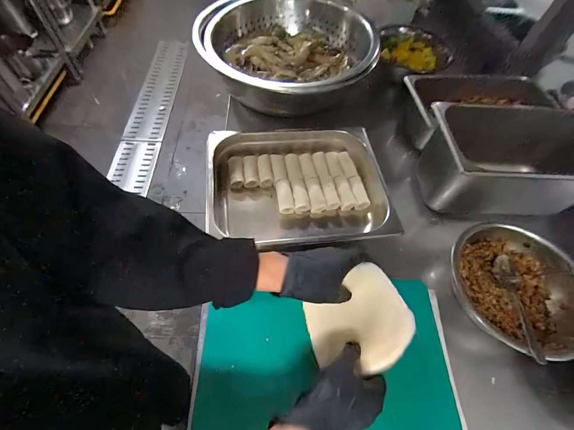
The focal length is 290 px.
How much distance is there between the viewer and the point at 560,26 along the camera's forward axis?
731mm

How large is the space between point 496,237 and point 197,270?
51.2 centimetres

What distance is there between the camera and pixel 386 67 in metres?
0.792

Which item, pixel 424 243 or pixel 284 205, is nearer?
pixel 284 205

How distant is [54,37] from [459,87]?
2328 mm

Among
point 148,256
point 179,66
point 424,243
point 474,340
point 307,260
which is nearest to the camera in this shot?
point 148,256

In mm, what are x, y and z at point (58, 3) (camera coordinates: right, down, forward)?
(-1550, -1434, 1942)

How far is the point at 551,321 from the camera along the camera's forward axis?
0.456 metres

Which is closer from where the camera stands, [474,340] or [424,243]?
[474,340]

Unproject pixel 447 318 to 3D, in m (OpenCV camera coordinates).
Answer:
(0.283, 0.182, 0.504)

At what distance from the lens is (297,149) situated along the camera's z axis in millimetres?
620

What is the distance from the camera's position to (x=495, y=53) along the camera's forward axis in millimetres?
960

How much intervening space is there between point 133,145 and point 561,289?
1.962 meters

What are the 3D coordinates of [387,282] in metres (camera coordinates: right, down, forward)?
(0.155, 0.105, 0.443)

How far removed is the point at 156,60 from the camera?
2.401 meters

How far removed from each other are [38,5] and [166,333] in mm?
2083

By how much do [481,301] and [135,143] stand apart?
186.1 centimetres

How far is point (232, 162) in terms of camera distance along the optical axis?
0.567 metres

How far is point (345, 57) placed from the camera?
770mm

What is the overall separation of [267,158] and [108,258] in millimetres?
368

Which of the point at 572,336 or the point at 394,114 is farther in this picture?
the point at 394,114

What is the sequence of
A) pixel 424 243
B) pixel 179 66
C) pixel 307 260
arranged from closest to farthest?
1. pixel 307 260
2. pixel 424 243
3. pixel 179 66

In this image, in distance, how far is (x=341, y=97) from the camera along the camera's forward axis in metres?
0.623
